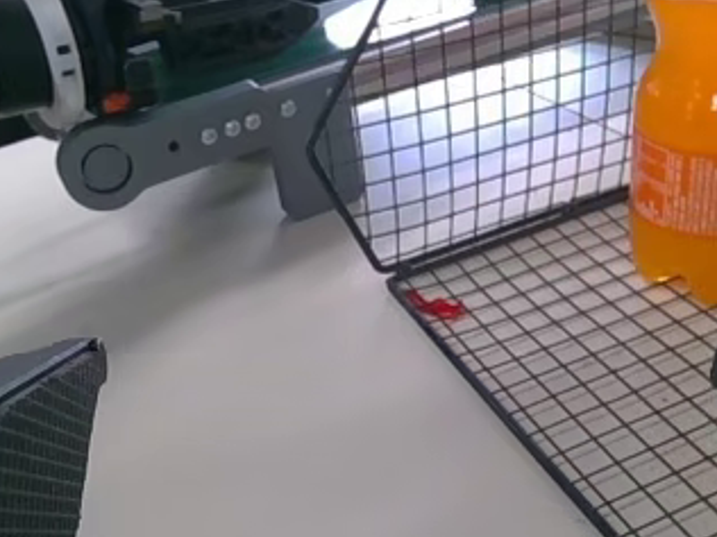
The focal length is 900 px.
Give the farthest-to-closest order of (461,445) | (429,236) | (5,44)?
1. (429,236)
2. (5,44)
3. (461,445)

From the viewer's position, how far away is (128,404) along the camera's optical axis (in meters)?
0.34

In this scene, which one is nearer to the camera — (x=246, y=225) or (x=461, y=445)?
(x=461, y=445)

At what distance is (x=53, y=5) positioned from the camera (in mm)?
354

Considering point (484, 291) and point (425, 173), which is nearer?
point (484, 291)

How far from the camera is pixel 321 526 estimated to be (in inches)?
10.84

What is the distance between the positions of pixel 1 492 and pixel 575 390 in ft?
0.87

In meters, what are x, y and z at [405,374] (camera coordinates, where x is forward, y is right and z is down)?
(0.333, 0.017, 0.040)

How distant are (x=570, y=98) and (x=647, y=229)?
0.619 ft

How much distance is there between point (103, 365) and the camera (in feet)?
0.33

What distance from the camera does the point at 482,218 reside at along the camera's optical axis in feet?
1.37

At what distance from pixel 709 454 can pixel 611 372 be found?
0.160 ft

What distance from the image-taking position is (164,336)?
0.38 m

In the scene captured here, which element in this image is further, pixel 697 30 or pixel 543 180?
pixel 543 180

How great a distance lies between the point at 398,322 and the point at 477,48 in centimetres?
17.6

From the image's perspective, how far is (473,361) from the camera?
13.17 inches

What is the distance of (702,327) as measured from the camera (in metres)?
0.33

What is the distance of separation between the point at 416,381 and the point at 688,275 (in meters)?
0.11

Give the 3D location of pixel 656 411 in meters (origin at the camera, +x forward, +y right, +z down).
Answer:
(0.298, 0.099, 0.048)

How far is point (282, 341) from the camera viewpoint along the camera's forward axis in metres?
0.36

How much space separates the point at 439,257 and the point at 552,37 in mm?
164

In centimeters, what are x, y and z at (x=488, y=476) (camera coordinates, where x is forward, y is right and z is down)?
(28.3, 4.2, 6.7)

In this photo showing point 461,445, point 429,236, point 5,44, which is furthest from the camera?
point 429,236
